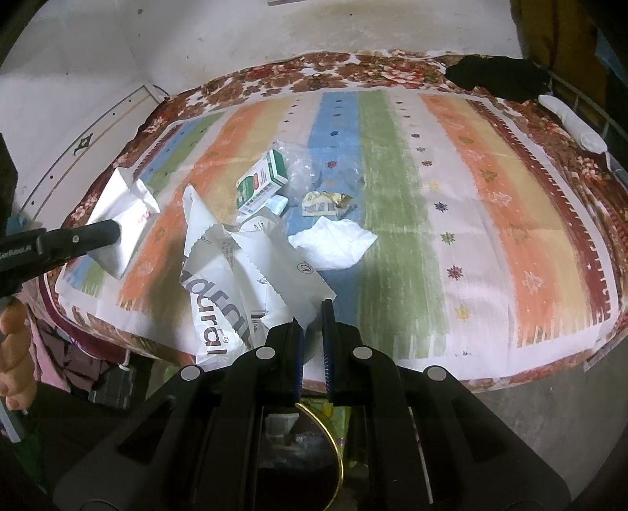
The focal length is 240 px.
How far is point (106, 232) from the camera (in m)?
0.13
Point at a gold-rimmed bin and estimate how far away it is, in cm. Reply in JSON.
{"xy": [310, 452], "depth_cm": 34.2}
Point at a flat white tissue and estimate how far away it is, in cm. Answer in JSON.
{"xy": [334, 246], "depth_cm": 32.2}
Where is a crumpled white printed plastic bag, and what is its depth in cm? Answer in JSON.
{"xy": [236, 283], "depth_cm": 11.2}
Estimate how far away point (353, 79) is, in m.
0.77
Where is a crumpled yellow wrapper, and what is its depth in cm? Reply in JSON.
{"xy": [324, 201], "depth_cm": 35.6}
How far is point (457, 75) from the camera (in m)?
0.68
